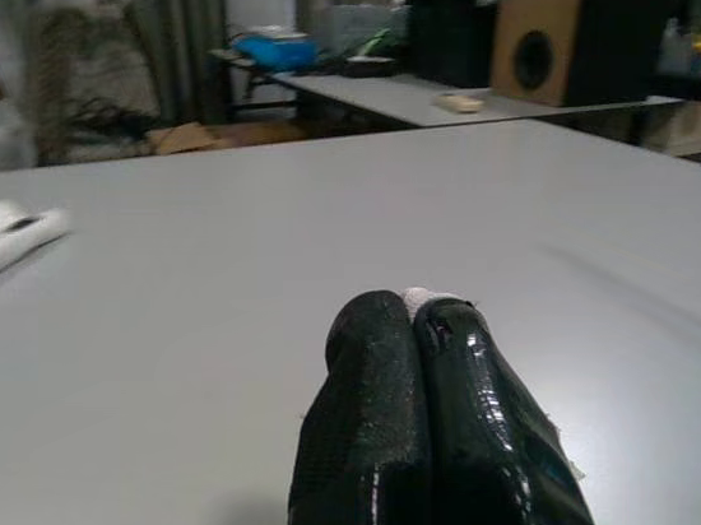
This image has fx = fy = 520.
camera range to the surface at (541,278): 14.6 inches
closest between the speaker at pixel (546,40) and the surface at (423,412): the surface at (423,412)
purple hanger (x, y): not in this picture
